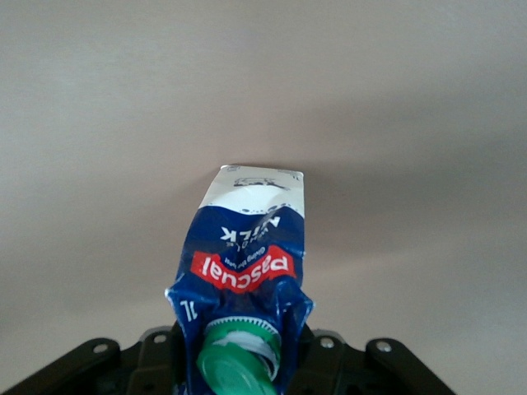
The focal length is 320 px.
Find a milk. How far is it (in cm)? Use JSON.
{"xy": [247, 247], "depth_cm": 16.0}
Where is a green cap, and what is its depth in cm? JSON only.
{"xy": [238, 366], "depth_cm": 11.4}
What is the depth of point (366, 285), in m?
0.350
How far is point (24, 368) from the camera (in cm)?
39.2
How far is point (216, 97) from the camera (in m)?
0.282
